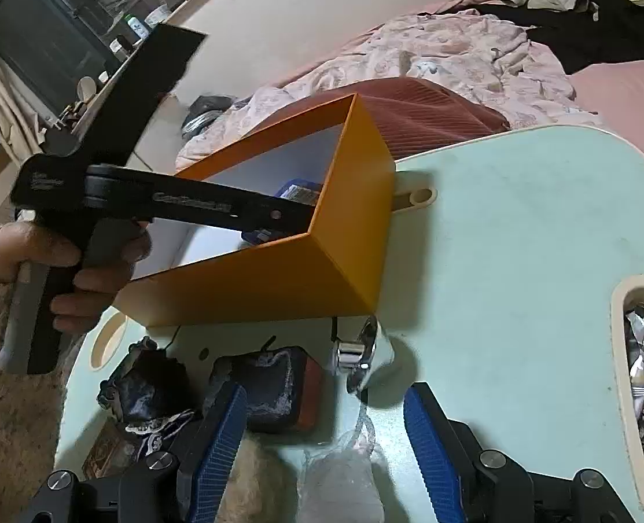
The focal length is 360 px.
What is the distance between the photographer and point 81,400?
32.2cm

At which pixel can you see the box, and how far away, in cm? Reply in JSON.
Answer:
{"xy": [354, 237], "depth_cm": 17.8}

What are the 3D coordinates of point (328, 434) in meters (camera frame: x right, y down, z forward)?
(0.003, 0.081, 0.154)

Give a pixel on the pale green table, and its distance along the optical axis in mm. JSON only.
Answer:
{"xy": [527, 260], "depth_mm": 157}

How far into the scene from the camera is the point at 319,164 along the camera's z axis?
262 mm

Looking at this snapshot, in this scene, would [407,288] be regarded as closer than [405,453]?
No

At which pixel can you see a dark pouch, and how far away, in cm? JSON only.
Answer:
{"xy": [279, 387], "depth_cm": 15.1}

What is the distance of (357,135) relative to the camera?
202 mm

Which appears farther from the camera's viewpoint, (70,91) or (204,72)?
(70,91)

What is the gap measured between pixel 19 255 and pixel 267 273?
12.6cm

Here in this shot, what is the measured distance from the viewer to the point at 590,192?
0.158m

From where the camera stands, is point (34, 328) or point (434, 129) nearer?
point (34, 328)

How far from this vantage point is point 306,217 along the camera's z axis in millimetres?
170

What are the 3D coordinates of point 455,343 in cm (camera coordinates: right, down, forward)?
(6.1, 3.6, 15.2)

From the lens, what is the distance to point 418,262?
0.195 m

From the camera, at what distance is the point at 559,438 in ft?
0.327

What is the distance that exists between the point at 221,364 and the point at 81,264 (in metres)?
0.093

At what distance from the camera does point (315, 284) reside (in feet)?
0.573

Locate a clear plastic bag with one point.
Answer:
(339, 509)

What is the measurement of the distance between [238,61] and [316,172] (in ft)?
4.237

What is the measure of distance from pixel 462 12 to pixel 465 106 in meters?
0.928
